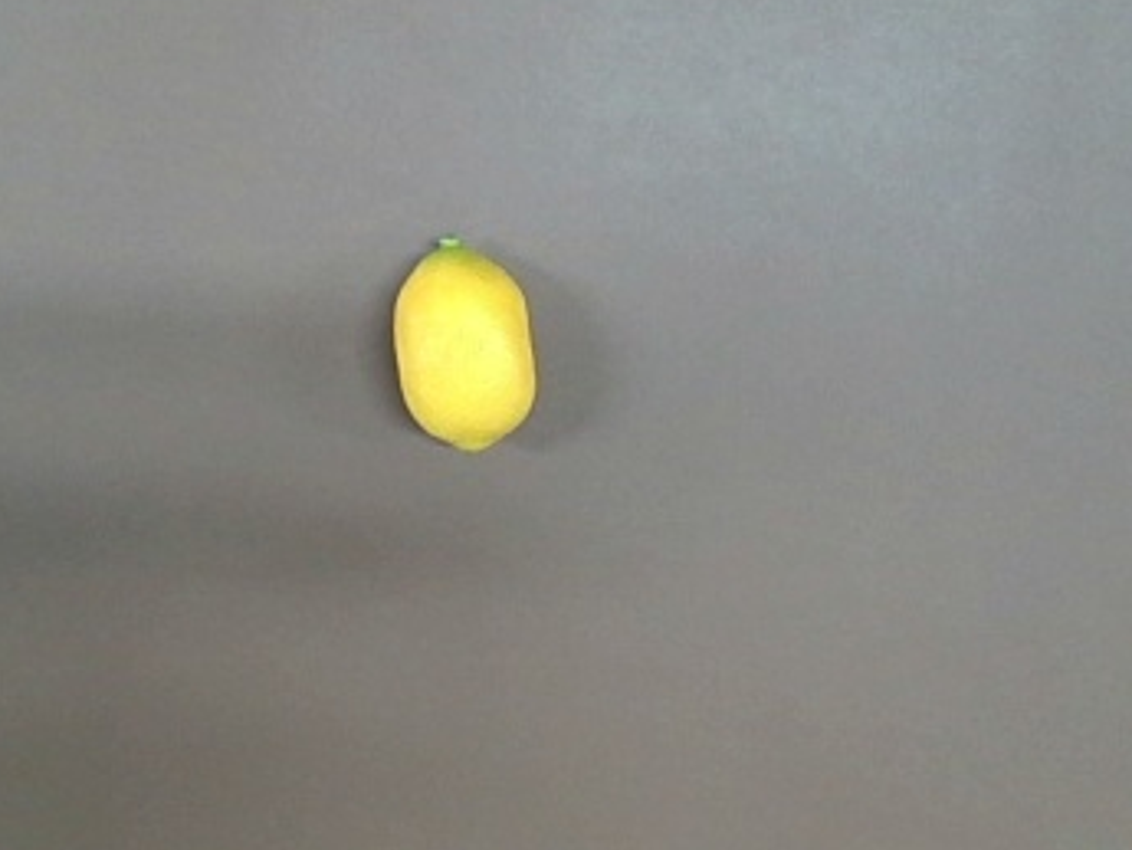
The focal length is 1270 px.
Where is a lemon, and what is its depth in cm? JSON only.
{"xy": [464, 342], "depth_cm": 53.5}
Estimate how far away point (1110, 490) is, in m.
0.597
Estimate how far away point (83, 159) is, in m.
0.579
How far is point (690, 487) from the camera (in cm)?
60.3
